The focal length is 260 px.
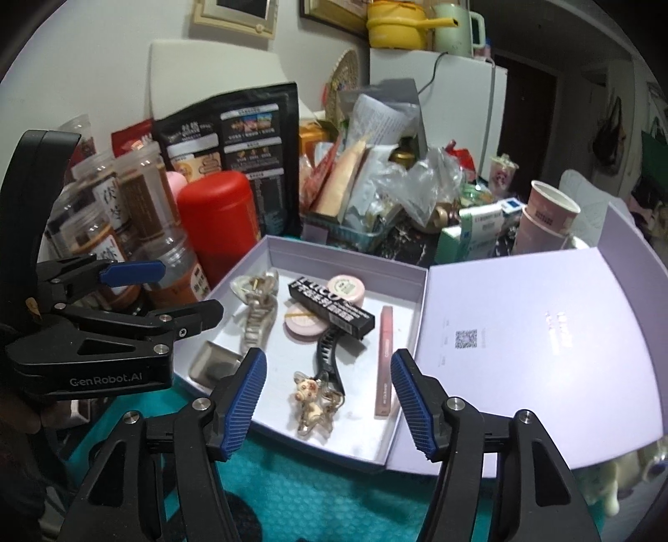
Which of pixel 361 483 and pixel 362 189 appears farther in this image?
pixel 362 189

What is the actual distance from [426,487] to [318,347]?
0.177 meters

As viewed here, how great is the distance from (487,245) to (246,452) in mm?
440

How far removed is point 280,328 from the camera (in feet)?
0.987

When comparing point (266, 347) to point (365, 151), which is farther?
point (365, 151)

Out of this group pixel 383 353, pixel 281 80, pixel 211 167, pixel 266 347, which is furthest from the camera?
pixel 281 80

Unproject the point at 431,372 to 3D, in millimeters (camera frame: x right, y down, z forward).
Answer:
(81, 69, 182)

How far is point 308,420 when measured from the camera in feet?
0.653

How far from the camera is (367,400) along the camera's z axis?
0.762 ft

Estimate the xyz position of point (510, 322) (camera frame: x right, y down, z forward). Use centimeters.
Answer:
(15.3, 3.2, 17.6)

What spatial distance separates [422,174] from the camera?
352 mm

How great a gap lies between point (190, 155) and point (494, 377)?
458 mm

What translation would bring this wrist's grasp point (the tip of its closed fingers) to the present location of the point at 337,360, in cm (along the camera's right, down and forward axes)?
(0.8, 4.5, 13.9)

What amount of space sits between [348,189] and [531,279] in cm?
29.1

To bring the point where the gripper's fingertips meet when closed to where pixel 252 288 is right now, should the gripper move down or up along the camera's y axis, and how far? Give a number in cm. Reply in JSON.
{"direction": "up", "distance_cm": 3.2}

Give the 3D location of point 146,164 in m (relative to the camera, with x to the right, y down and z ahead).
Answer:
(-0.191, -0.125, 0.197)

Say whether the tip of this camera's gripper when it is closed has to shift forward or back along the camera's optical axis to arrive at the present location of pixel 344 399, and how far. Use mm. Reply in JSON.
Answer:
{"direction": "forward", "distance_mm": 97}

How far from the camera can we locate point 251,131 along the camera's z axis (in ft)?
1.054

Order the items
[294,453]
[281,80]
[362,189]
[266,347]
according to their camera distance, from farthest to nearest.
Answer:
[281,80]
[362,189]
[266,347]
[294,453]

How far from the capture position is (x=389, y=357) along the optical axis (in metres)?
0.252

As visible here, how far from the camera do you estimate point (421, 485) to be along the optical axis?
16.5cm

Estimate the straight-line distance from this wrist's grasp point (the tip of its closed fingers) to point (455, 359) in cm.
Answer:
11.4

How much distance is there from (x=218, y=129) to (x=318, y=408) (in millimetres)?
388

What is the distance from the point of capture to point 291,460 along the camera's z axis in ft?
0.624

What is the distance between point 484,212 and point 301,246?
0.907ft

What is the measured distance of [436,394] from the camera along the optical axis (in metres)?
0.080

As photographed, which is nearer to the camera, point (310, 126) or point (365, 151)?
point (365, 151)
